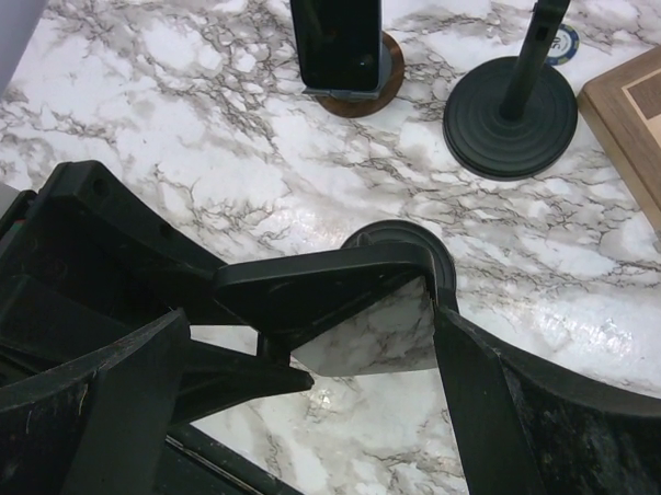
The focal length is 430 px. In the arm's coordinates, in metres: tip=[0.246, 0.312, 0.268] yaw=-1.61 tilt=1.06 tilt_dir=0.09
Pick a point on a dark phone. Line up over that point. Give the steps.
Dark phone: pixel (338, 32)
Spot straight below the gripper: (383, 333)
Error right in the picture: about -0.018 m
Error up in the picture: about 0.233 m
Picture right, in the arm's axes = (cos(yaw), sin(yaw)) = (cos(-1.61), sin(-1.61)) = (-0.039, -0.999)
Picture up, in the arm's axes = (-sin(yaw), cos(yaw)) = (0.999, -0.039)
Move = error right * picture right + error up * picture up = -0.018 * (-0.039, -0.999) + 0.233 * (0.999, -0.039) = (0.233, 0.009) m
Target = tip + move = (0.246, 0.312) + (0.233, 0.009) = (0.479, 0.321) m
Distance to move = sqrt(0.233^2 + 0.009^2) = 0.233 m
Lined up before the move (within 0.02 m)? 0.233 >= 0.02, so no
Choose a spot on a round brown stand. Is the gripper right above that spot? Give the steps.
Round brown stand: pixel (342, 108)
Spot straight below the gripper: (383, 333)
Error right in the picture: about -0.031 m
Error up in the picture: about 0.216 m
Picture right, in the arm's axes = (cos(yaw), sin(yaw)) = (cos(-1.61), sin(-1.61)) = (-0.039, -0.999)
Picture up, in the arm's axes = (-sin(yaw), cos(yaw)) = (0.999, -0.039)
Move = error right * picture right + error up * picture up = -0.031 * (-0.039, -0.999) + 0.216 * (0.999, -0.039) = (0.217, 0.023) m
Target = tip + move = (0.246, 0.312) + (0.217, 0.023) = (0.463, 0.335) m
Distance to move = sqrt(0.217^2 + 0.023^2) = 0.218 m
Lined up (within 0.02 m)? 0.218 >= 0.02, so no
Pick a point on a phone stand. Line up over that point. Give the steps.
Phone stand: pixel (511, 114)
Spot straight below the gripper: (383, 333)
Error right in the picture: about 0.118 m
Error up in the picture: about 0.182 m
Picture right, in the arm's axes = (cos(yaw), sin(yaw)) = (cos(-1.61), sin(-1.61)) = (-0.039, -0.999)
Picture up, in the arm's axes = (-sin(yaw), cos(yaw)) = (0.999, -0.039)
Move = error right * picture right + error up * picture up = 0.118 * (-0.039, -0.999) + 0.182 * (0.999, -0.039) = (0.177, -0.125) m
Target = tip + move = (0.246, 0.312) + (0.177, -0.125) = (0.423, 0.187) m
Distance to move = sqrt(0.177^2 + (-0.125)^2) = 0.217 m
Lined up before the move (within 0.02 m)? 0.217 >= 0.02, so no
